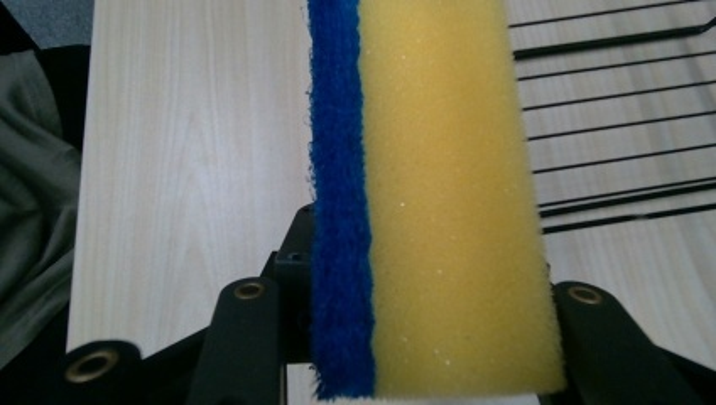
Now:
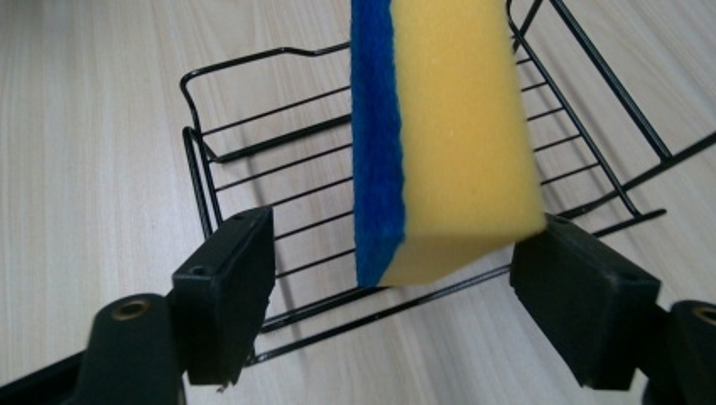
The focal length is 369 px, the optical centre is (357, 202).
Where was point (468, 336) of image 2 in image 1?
[645, 270]
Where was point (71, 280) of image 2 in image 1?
[275, 157]
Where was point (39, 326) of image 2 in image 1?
[247, 191]
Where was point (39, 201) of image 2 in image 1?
[242, 80]
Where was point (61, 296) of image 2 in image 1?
[266, 168]
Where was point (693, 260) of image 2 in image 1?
out of view
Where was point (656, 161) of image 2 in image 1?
out of view
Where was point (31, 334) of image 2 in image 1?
[240, 197]
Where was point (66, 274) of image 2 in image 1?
[270, 150]
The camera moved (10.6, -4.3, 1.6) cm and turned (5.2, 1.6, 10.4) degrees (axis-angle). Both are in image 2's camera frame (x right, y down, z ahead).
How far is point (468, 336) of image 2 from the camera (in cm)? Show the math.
Same point in image 1: (645, 270)
Lens distortion: small
Corrected for the turn = (645, 270) rotated by (-5.2, -1.6, -10.4) degrees = (643, 251)
Shift in x = 643 - 468 = 175 px
Pixels from centre = 643 - 357 = 286 px
Depth = (focal length × move right - pixels from centre × move ahead) / shift = (369 × 10.6 - 286 × 1.6) / 175 = (3911.4 - 457.6) / 175 = 3453.8 / 175 = 19.7 cm
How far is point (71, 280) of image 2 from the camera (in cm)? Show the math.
Same point in image 1: (275, 157)
Lens distortion: small
Corrected for the turn = (275, 157) rotated by (-5.2, -1.6, -10.4) degrees = (261, 207)
Shift in x = 261 - 71 = 190 px
Pixels from centre = 261 - 357 = -96 px
Depth = (focal length × move right - pixels from centre × move ahead) / shift = (369 × 10.6 - (-96) × 1.6) / 190 = (3911.4 - (-153.6)) / 190 = 4065 / 190 = 21.4 cm
